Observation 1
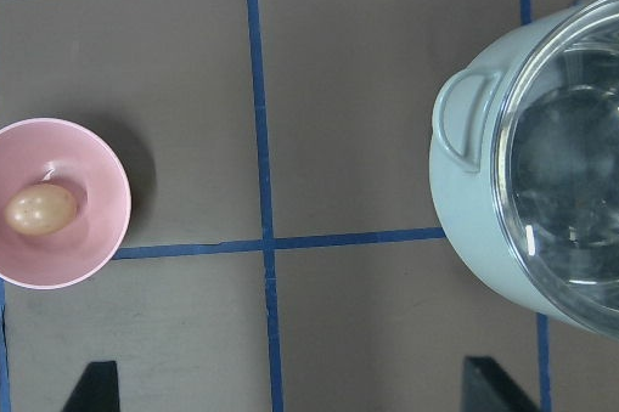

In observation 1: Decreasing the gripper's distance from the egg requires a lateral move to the left.
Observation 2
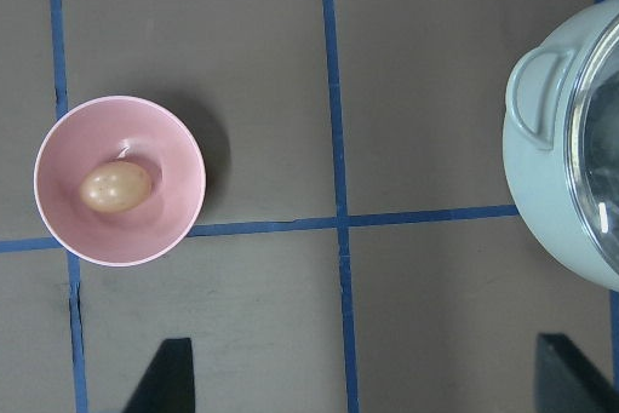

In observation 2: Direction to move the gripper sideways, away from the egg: right.
